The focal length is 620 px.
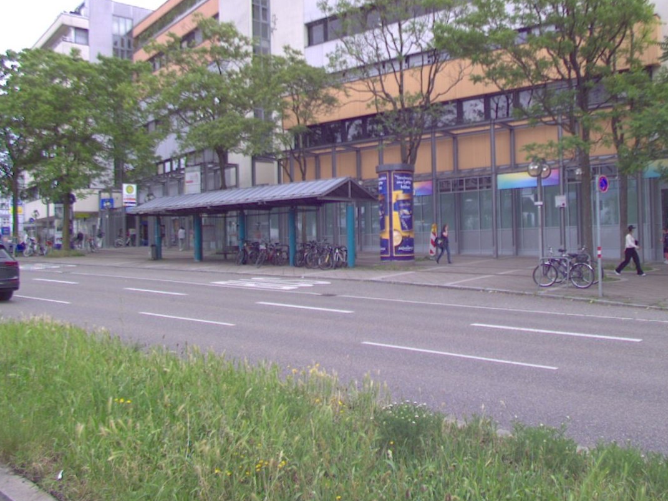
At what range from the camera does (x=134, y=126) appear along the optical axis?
4210 cm

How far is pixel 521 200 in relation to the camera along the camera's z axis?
3069 centimetres

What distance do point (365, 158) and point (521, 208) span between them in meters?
10.4

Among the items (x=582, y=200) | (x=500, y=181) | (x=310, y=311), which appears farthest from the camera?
(x=500, y=181)

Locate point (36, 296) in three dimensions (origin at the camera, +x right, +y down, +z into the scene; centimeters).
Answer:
(-789, 116, 1763)

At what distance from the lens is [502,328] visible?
10.8m

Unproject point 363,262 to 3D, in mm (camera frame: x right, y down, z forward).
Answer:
(1478, 571, 29839)

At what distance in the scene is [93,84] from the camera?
131ft

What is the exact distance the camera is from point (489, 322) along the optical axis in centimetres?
1158

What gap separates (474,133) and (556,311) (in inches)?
782

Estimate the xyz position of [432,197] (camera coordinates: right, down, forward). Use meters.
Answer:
(5.03, -2.60, 31.04)

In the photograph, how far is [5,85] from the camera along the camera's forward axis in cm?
4326

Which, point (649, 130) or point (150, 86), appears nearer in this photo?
point (649, 130)

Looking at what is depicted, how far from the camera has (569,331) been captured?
34.0ft

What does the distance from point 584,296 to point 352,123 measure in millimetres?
28364

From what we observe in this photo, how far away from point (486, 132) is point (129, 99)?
20.0 meters

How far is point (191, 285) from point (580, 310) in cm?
1345

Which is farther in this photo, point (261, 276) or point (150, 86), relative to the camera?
point (150, 86)

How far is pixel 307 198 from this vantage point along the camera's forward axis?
24.9 meters

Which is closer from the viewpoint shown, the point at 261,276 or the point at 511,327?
the point at 511,327

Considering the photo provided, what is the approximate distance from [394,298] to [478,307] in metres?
2.98

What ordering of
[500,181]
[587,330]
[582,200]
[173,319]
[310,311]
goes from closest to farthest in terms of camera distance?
1. [587,330]
2. [173,319]
3. [310,311]
4. [582,200]
5. [500,181]

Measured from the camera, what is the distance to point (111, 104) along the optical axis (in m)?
39.3
